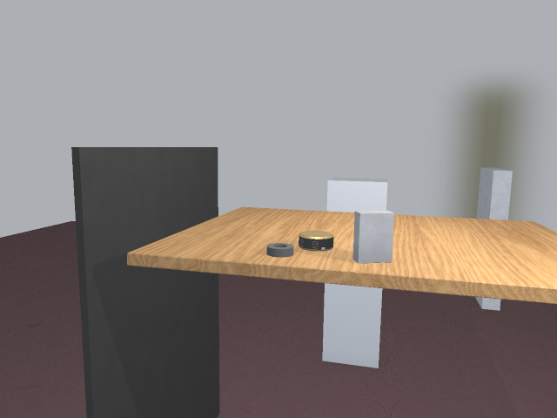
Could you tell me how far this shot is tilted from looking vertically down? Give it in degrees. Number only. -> 82
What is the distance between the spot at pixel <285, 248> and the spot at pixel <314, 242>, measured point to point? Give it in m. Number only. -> 0.087
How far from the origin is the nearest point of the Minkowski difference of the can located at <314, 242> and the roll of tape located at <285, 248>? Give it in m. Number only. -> 0.038
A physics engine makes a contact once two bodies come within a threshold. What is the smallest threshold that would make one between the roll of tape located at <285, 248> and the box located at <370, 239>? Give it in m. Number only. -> 0.135
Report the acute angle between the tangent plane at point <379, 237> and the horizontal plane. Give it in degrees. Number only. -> 90
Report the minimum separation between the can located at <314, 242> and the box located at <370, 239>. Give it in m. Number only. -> 0.090
